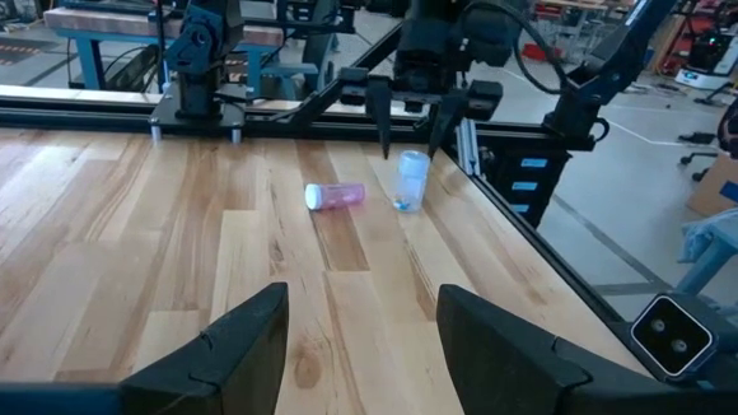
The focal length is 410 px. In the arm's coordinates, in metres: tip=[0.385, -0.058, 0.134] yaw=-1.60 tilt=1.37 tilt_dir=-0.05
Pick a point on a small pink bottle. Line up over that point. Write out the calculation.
Small pink bottle: at (326, 196)
Spot straight below the gripper: below the picture
Gap right in the picture ≈ -0.006 m
Gap up in the picture ≈ 0.309 m
Picture right, in the arm's axes = (cos(yaw), sin(yaw)) = (cos(-1.60), sin(-1.60)) = (-0.029, -1.000)
Picture up, in the arm's axes = (-sin(yaw), cos(yaw)) = (1.000, -0.029)
Move = gap right × picture right + gap up × picture up = -0.006 × (-0.029, -1.000) + 0.309 × (1.000, -0.029) = (0.309, -0.003) m
Target = tip + move = (0.385, -0.058) + (0.309, -0.003) = (0.694, -0.061) m
Length of the move = √(0.309² + (-0.003)²) = 0.309 m
Already lined up (within 0.02 m)? 0.309 ≥ 0.02, so no
